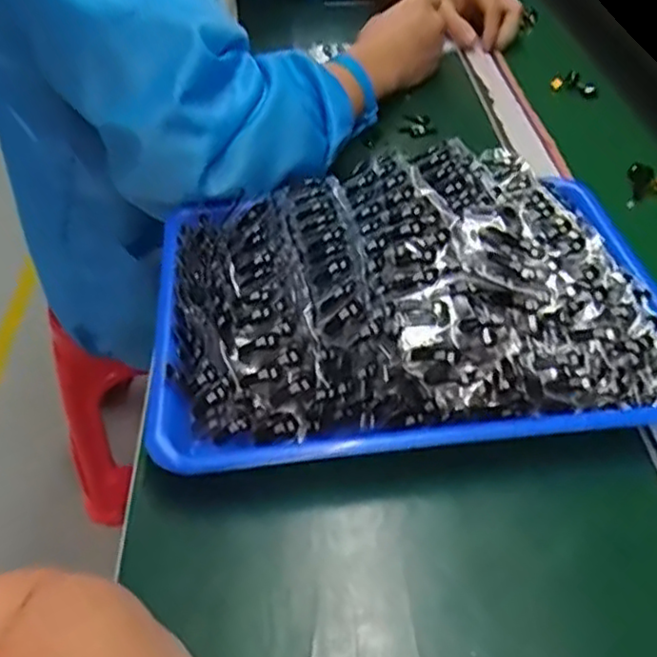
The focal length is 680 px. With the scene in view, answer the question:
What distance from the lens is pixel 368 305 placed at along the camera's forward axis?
1.241ft

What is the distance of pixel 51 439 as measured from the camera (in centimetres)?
154.6

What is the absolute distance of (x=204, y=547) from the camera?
1.165 ft

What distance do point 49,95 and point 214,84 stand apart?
0.762 ft

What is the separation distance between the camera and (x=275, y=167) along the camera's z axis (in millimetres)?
545

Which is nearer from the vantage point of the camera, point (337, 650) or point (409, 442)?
point (337, 650)

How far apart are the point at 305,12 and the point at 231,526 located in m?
0.763

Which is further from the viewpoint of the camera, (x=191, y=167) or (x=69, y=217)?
(x=69, y=217)

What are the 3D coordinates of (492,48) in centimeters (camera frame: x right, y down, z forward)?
(19.0, -32.4, 78.3)

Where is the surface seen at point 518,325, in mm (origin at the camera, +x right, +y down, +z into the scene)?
(106, -2, 377)

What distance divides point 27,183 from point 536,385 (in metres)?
0.588

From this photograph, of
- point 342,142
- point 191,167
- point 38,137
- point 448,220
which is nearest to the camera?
point 448,220

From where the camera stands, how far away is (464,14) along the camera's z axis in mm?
795

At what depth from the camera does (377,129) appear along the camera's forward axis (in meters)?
0.669

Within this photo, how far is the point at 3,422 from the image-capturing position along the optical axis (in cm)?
159.4

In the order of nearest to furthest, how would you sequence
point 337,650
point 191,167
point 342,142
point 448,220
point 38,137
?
point 337,650, point 448,220, point 191,167, point 342,142, point 38,137

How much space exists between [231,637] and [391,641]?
0.253 ft

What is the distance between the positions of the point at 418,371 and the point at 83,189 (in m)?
0.469

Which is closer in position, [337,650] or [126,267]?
[337,650]

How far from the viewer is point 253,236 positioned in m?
0.475

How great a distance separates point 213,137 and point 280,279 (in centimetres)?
13.9

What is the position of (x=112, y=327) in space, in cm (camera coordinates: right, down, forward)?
(-26.6, -0.2, 83.4)

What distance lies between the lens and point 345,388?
1.273 ft
